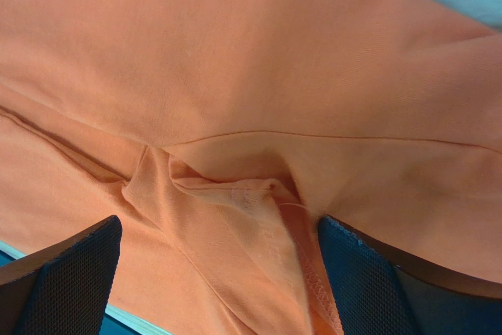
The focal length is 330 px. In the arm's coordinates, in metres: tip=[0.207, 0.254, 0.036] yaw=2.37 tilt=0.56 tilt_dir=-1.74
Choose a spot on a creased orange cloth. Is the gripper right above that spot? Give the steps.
Creased orange cloth: pixel (219, 118)
Going straight down, the gripper lands at: (233, 201)
Error right in the picture: about -0.008 m
Error up in the picture: about 0.040 m
Picture right, in the arm's axes = (cos(yaw), sin(yaw)) = (cos(2.37), sin(2.37)) = (-0.717, 0.697)
Picture up, in the arm's axes = (-sin(yaw), cos(yaw)) = (-0.697, -0.717)
Move = error right * picture right + error up * picture up = -0.008 * (-0.717, 0.697) + 0.040 * (-0.697, -0.717) = (-0.022, -0.034) m
Target = tip + move = (0.207, 0.254) + (-0.022, -0.034) = (0.185, 0.220) m
Length of the move = sqrt((-0.022)^2 + (-0.034)^2) = 0.040 m
Lined up (within 0.02 m)? 0.040 >= 0.02, so no
